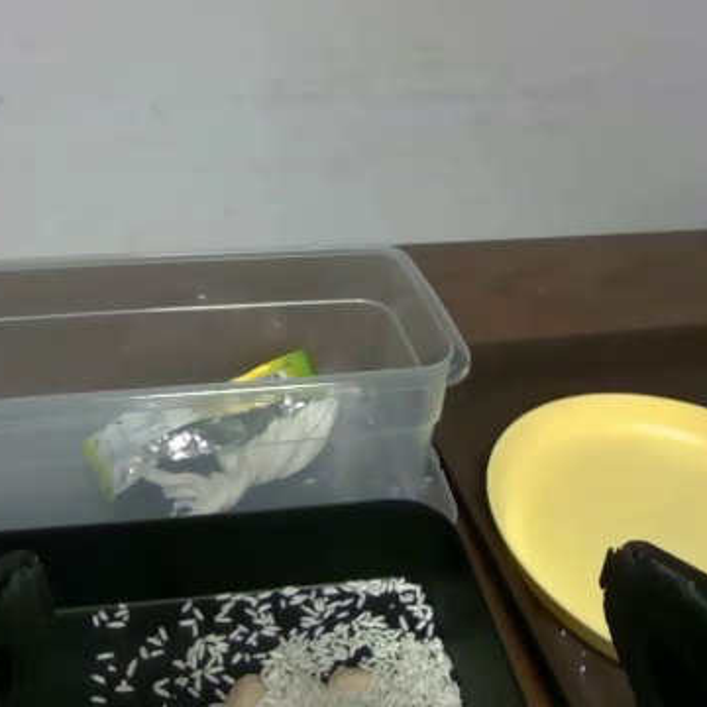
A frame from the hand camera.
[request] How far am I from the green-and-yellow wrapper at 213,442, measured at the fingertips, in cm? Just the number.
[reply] 16.4
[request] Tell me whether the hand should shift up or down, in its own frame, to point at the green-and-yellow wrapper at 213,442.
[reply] down
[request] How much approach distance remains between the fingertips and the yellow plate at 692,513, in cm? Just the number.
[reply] 18.1
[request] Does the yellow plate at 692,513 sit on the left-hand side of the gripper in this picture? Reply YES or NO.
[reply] NO
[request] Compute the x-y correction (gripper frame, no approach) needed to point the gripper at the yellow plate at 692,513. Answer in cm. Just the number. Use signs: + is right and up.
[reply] 18.6, -14.0
